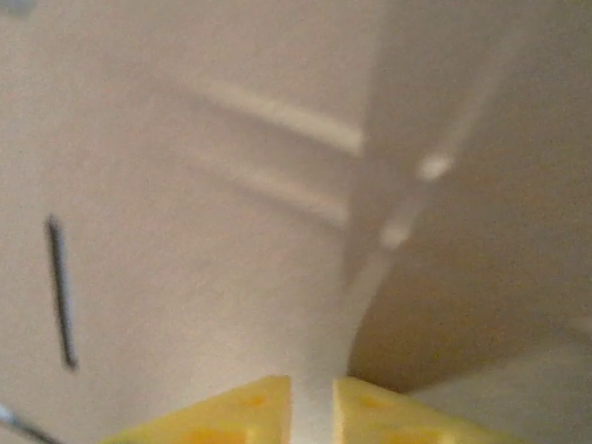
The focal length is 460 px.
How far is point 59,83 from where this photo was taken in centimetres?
10.8

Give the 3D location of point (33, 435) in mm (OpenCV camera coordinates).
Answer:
(-112, 91, 196)

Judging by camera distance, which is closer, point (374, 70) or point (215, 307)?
point (374, 70)

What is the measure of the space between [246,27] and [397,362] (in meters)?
0.068

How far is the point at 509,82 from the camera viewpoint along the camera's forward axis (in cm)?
6.3

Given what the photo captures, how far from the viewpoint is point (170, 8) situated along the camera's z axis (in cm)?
8.6

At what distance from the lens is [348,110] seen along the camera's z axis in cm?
7.6

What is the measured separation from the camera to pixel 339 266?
88mm

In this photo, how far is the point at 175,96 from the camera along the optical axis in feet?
0.304

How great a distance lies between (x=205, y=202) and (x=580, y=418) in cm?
8.0

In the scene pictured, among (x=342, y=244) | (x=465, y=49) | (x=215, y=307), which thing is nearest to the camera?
(x=465, y=49)

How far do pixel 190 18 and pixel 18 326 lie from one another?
0.135 metres

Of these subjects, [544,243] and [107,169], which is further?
[107,169]

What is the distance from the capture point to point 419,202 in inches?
2.97

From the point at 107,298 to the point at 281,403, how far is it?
7.4 centimetres

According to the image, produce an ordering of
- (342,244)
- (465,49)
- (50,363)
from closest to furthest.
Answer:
(465,49)
(342,244)
(50,363)

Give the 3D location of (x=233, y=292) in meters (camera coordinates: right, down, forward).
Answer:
(-0.014, 0.016, 0.104)

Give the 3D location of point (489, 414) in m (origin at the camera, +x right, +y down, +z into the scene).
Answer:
(0.036, 0.036, 0.083)

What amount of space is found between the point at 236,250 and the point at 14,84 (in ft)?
0.237

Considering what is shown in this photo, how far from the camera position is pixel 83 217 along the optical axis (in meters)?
0.122

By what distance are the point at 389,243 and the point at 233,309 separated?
0.043 m

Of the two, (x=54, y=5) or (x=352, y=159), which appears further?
(x=54, y=5)

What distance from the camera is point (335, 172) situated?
0.267 feet
